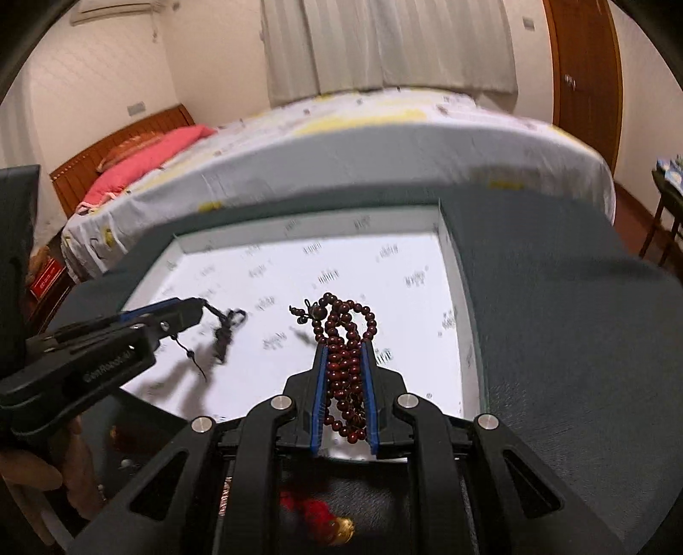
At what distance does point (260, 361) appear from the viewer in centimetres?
17.4

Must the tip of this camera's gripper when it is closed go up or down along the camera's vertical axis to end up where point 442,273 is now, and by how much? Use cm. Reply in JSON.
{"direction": "up", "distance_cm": 4.8}

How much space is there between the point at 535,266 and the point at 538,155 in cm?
28.2

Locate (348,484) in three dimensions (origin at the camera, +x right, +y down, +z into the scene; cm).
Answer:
(0.2, 10.4, 10.9)

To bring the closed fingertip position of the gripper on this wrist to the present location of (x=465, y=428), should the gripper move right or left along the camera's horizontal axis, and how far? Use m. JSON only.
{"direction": "right", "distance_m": 0.037}

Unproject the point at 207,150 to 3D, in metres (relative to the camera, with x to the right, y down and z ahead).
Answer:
(-0.467, -0.466, 0.709)

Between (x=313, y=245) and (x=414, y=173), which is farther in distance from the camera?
(x=414, y=173)

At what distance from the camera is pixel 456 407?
12.7 cm

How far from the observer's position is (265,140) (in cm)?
47.5

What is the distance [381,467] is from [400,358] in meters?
0.069

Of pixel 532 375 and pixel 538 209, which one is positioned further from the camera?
pixel 538 209

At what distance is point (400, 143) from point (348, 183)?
11.0 cm

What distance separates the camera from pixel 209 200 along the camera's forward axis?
48.4 centimetres

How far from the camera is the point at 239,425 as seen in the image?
0.068 m

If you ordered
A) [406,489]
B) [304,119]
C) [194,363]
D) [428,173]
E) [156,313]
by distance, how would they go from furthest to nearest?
[304,119] > [428,173] > [194,363] > [156,313] > [406,489]

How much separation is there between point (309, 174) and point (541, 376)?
0.429 meters

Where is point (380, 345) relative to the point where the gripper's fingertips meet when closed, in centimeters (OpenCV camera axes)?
(2.2, 0.1, 3.8)

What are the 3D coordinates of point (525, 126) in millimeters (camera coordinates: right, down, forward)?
(352, -315, 344)

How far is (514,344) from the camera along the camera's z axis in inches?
5.72

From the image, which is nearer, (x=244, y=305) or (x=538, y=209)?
(x=244, y=305)

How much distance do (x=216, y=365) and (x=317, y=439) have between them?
0.146 m

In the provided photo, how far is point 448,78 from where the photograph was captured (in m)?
1.126

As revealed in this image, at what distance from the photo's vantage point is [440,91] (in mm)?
1188

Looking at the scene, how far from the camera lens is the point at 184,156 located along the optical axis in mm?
852

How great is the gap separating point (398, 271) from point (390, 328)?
0.057m

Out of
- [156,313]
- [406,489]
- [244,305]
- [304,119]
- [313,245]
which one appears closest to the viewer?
[406,489]

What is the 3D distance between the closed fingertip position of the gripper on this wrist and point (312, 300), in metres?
0.086
